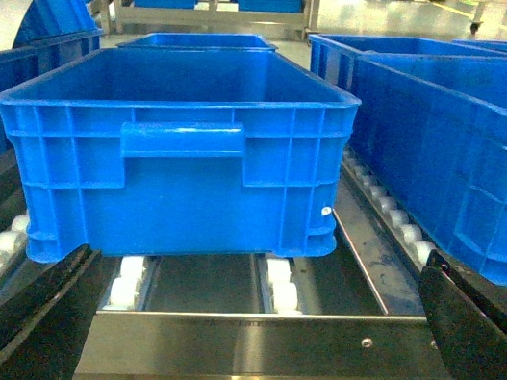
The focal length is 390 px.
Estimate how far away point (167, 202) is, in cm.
36.1
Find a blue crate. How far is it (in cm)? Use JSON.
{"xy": [253, 131], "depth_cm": 33.5}
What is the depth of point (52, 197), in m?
0.35
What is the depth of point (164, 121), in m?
0.33
